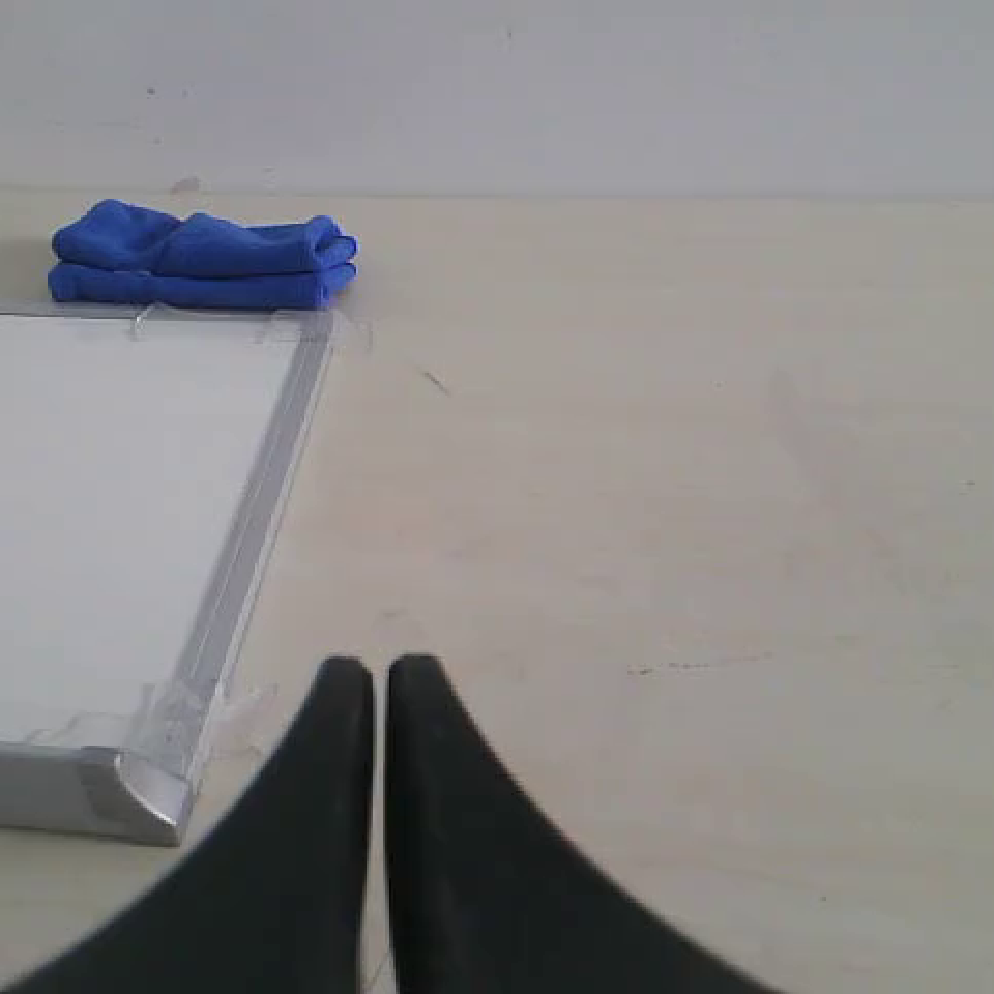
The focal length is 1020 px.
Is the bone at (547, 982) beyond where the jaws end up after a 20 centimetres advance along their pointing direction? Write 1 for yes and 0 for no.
Bone not visible.
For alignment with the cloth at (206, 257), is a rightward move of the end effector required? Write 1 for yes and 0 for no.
0
